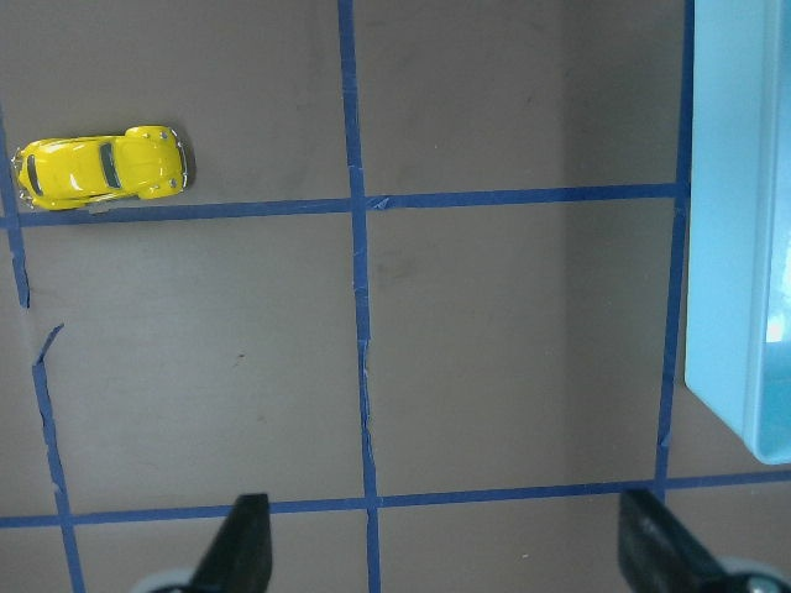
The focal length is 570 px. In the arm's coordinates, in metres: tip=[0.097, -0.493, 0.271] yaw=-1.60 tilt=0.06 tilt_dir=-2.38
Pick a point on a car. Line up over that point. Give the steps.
Car: at (64, 173)
Where the gripper would land: (398, 316)
Offset right in the picture ≈ -0.216 m
Offset up in the picture ≈ 0.110 m
Picture right, in the arm's axes = (cos(yaw), sin(yaw)) = (cos(-1.60), sin(-1.60)) = (-0.029, -1.000)
Picture up, in the arm's axes = (-sin(yaw), cos(yaw)) = (1.000, -0.029)
Move = offset right · picture right + offset up · picture up = -0.216 · (-0.029, -1.000) + 0.110 · (1.000, -0.029) = (0.116, 0.213) m
Goal = tip + move = (0.097, -0.493) + (0.116, 0.213) = (0.213, -0.280) m
Length of the move = √(0.116² + 0.213²) = 0.243 m
Lined up before moving (within 0.02 m)? 0.243 ≥ 0.02, so no
